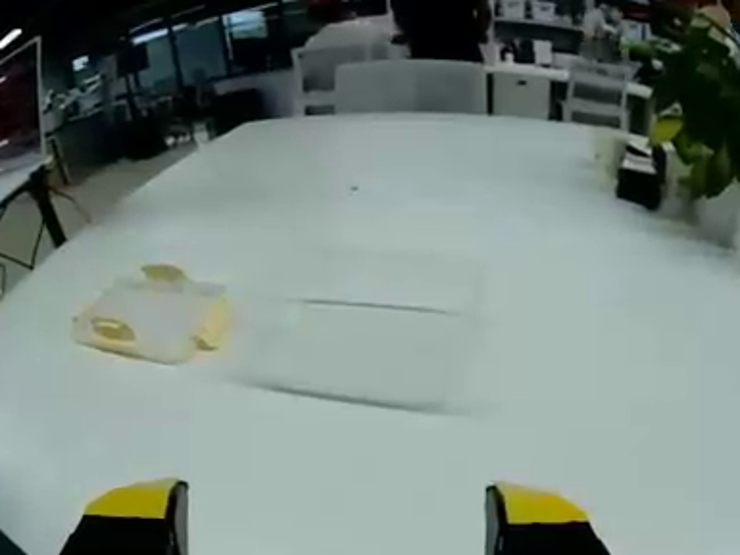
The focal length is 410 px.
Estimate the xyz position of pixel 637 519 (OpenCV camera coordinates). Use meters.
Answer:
(0.171, 0.143, 0.178)

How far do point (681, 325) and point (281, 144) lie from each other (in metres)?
0.84

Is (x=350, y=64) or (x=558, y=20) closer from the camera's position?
(x=350, y=64)

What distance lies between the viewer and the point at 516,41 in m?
4.61

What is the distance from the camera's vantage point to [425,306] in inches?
14.33

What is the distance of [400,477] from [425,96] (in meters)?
1.09

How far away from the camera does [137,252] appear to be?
50.5 centimetres

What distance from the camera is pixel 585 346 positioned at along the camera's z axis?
0.31 metres

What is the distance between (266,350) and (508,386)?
196 millimetres

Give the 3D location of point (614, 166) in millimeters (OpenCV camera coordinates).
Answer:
(446, -209, 625)

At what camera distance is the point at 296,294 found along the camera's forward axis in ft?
1.28

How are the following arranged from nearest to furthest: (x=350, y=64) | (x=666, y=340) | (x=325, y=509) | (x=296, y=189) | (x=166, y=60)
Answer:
(x=325, y=509) → (x=666, y=340) → (x=296, y=189) → (x=350, y=64) → (x=166, y=60)

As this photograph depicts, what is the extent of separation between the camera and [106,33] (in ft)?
12.05

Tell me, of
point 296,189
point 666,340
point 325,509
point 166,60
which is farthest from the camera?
point 166,60

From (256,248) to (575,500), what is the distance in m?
0.42

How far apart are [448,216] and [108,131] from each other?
5.36 m

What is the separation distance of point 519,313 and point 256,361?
0.760ft

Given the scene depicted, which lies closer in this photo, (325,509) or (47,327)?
(325,509)

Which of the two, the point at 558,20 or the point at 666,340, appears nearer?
the point at 666,340

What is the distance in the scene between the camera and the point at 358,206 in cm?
55.3

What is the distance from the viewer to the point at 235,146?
0.93 m

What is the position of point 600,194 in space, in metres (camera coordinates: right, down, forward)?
(0.370, -0.137, 0.567)

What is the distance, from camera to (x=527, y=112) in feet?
8.44
